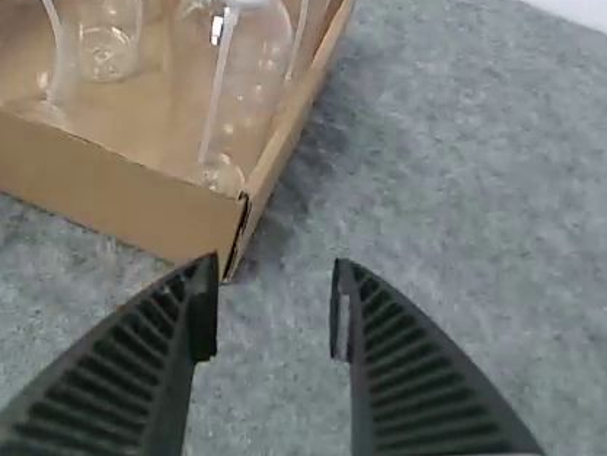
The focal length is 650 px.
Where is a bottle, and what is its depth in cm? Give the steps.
Pixel: (232, 31)
Edge pixels: (175, 15), (289, 22)
Size in the image = sqrt((289 - 175)^2 + (22 - 15)^2) = 114 px
True size ≈ 3.6 cm
Distance = focal length * true size / size in the image = 650 * 3.6 / 114 = 20.5 cm
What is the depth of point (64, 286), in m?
0.227
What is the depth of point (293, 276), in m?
0.248
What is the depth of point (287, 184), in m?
0.275
